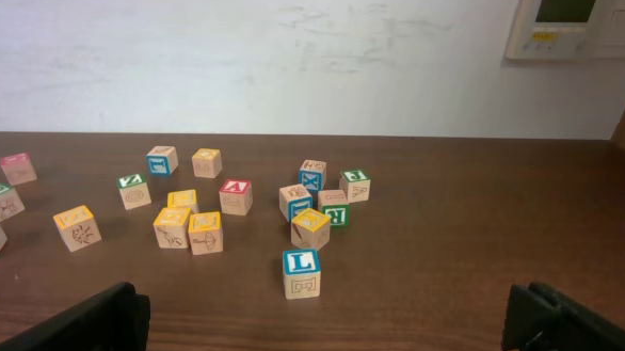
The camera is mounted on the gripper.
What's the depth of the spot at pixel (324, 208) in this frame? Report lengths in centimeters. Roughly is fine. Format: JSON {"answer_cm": 38}
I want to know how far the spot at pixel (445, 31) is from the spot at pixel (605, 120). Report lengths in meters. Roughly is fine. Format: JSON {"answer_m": 0.36}
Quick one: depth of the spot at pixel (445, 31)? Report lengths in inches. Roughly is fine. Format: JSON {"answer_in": 22}
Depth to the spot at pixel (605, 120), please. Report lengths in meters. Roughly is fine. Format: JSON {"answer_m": 0.63}
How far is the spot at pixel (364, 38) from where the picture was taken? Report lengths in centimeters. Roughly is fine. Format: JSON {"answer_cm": 55}
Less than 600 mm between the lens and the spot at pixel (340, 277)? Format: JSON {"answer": true}
